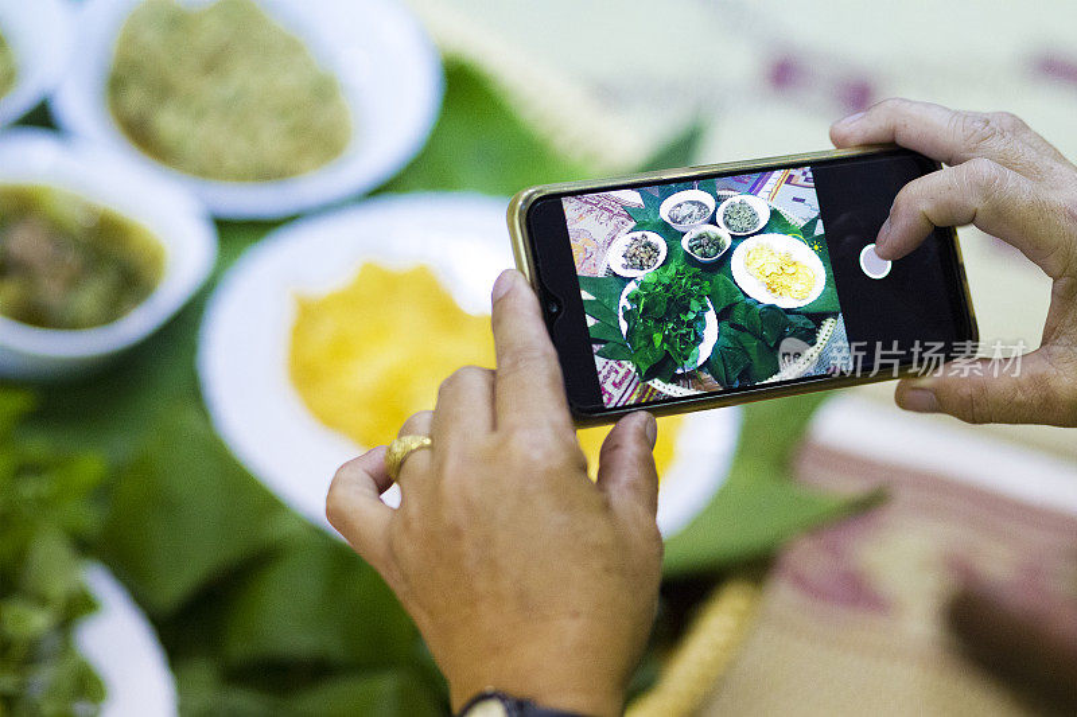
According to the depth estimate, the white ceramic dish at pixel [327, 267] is 76.9 cm from the camera.
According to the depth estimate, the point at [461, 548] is 42.6 cm from the camera.
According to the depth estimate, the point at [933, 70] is 100.7 cm from the camera.
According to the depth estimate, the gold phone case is 52.4 cm from the camera.
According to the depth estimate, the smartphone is 52.1 cm from the camera.
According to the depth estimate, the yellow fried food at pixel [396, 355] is 74.4 cm from the camera.
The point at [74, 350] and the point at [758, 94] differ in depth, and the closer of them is the point at [74, 350].
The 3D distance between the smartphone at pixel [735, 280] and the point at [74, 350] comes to 31.9 cm.
